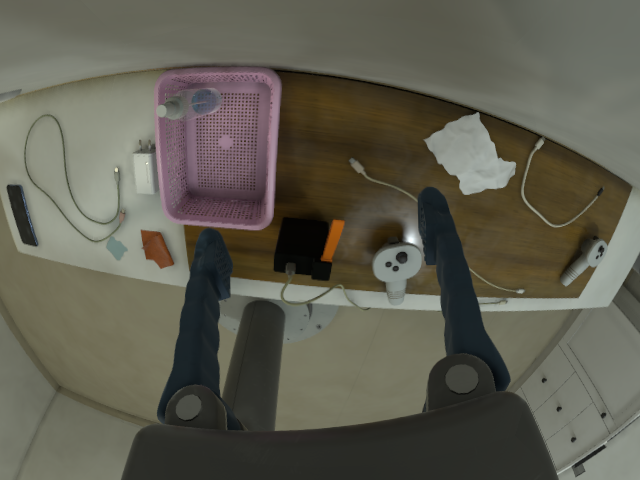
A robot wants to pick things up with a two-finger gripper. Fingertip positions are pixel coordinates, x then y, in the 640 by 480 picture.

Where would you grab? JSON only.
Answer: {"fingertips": [[273, 281], [303, 279]]}

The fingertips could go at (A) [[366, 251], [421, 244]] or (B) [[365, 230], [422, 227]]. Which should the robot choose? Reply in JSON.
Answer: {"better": "A", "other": "misses"}

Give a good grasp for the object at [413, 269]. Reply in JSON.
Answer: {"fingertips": [[365, 257], [420, 244]]}

